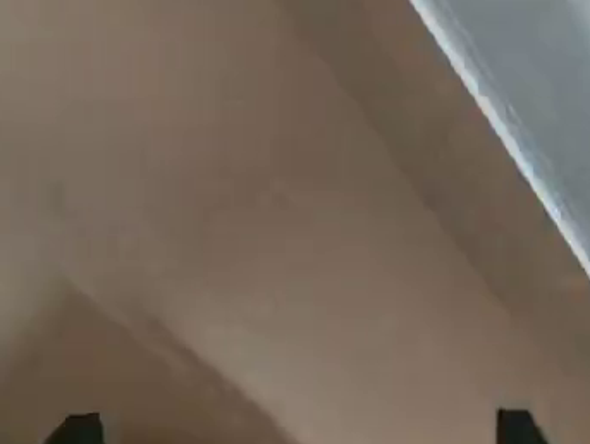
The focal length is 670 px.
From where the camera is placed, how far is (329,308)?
48.6cm

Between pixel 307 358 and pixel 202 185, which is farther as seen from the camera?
pixel 307 358

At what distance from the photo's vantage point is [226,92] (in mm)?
427

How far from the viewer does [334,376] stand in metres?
0.510

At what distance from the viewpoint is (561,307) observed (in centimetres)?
46.8

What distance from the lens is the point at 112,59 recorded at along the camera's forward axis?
427mm

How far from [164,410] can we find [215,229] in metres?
0.165

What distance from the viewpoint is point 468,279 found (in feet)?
1.528

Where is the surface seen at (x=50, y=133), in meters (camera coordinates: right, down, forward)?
(-0.162, -0.060, 0.452)

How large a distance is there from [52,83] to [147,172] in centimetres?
8.3

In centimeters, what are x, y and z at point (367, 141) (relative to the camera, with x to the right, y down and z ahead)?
(4.8, -5.3, 43.1)

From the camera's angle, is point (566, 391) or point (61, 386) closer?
point (566, 391)

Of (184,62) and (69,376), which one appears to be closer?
(184,62)

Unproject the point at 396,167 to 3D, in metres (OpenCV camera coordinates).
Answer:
(0.068, -0.036, 0.437)

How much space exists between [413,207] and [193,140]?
15.4cm

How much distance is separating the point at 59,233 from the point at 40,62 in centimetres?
12.0

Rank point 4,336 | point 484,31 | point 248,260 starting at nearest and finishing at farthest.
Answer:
point 484,31
point 248,260
point 4,336

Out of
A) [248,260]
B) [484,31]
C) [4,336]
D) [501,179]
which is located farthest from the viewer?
[4,336]

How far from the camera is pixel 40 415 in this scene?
0.551 m

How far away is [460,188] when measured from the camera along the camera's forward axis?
1.439ft

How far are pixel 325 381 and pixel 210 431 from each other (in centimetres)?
10.4

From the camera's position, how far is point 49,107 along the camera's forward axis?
44.4 cm

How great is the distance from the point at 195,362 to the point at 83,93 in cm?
21.4
